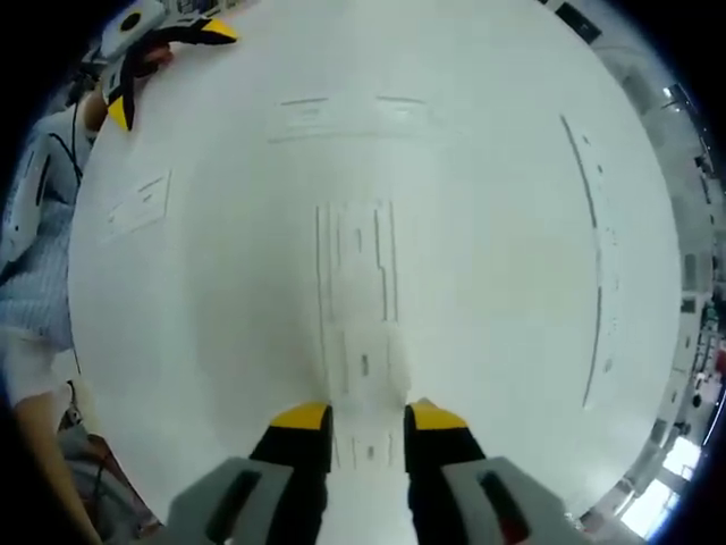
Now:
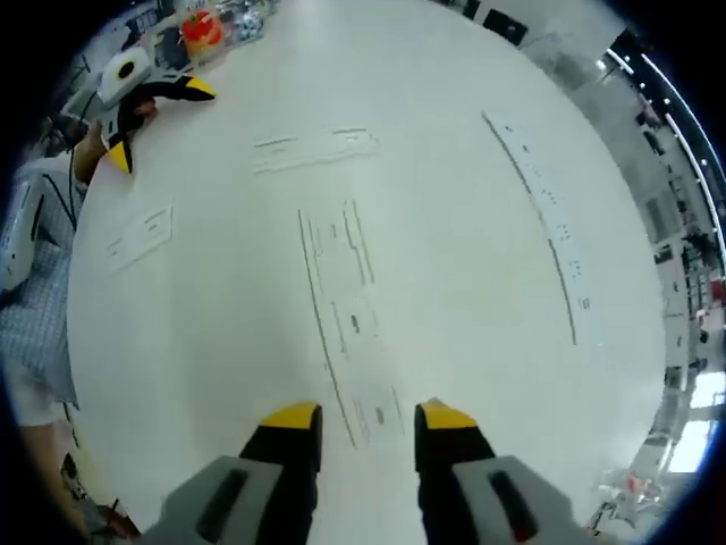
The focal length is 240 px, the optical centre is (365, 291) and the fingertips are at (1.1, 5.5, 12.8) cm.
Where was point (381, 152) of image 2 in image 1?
[439, 136]
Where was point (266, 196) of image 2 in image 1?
[283, 175]
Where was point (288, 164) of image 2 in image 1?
[318, 133]
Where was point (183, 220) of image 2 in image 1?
[185, 191]
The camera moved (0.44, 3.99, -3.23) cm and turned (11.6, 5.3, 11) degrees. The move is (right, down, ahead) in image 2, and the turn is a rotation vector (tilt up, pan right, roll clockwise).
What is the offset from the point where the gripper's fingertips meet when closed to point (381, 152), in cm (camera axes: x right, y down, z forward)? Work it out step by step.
In image 1: (439, 136)
Lens distortion: too large to triangulate
Depth ≈ 18.2 cm
Right of the camera ≈ 1.4 cm
Down from the camera ≈ -12.0 cm
Offset = (right, down, depth) − fingertips = (1.4, -12.0, 18.2) − (1.1, 5.5, 12.8) = (0.3, -17.5, 5.4) cm
Would closing now pinch that exact spot? no
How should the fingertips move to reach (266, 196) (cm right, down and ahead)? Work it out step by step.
In image 1: (283, 175)
Lens distortion: significant, but it mostly cancels in the depth
Without the rotation = (283, 175) rotated by (-11.6, -5.3, -11) degrees = (248, 246)
Disparity in y = 246 − 196 = 50 px
Pixels from centre = 246 − 291 = -45 px
Depth = (focal length × move down − pixels from centre × move ahead) / disparity = (240 × 3.99 − (-45) × (-3.23)) / 50 = (957.6 − 145.35) / 50 = 812.25 / 50 = 16.2 cm
Right of the camera ≈ -7.6 cm
Down from the camera ≈ -7.3 cm
Offset = (right, down, depth) − fingertips = (-7.6, -7.3, 16.2) − (1.1, 5.5, 12.8) = (-8.7, -12.8, 3.4) cm
Would closing now pinch that exact spot? no
